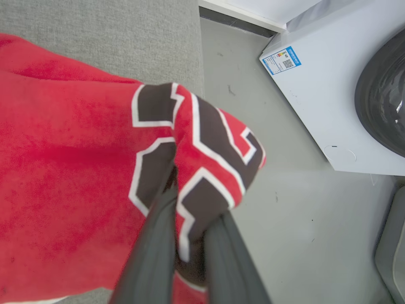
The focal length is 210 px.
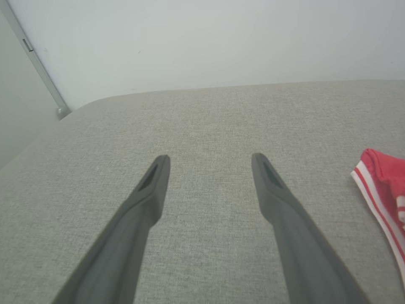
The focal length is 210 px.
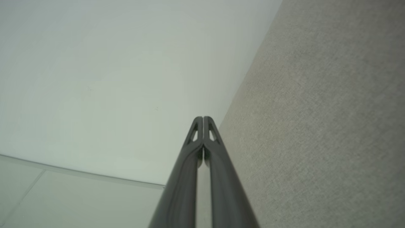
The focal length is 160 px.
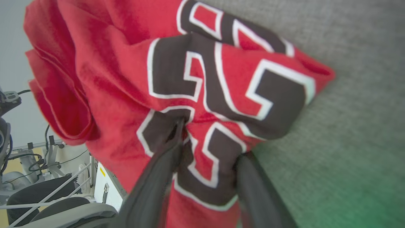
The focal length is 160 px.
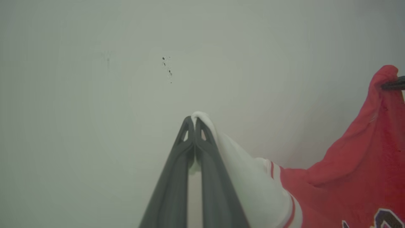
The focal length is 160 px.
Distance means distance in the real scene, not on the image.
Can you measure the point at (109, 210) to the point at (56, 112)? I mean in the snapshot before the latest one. It comes to 256 mm.
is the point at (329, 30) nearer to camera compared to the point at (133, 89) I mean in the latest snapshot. no
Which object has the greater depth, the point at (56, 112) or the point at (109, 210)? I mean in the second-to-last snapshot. The more distant is the point at (109, 210).
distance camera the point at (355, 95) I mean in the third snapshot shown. 137 mm.
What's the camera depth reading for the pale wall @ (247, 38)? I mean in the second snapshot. Depth: 517 mm.
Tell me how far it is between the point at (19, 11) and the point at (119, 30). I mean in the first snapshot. About 63 mm, straight-line.
